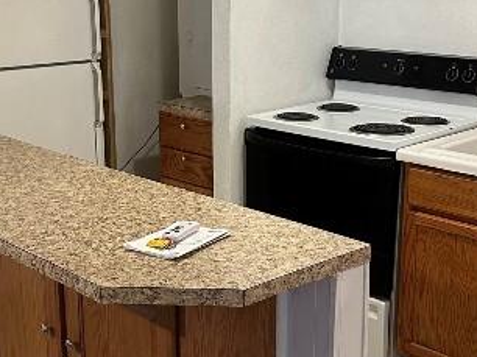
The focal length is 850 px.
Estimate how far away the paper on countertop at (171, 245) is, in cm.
185.6
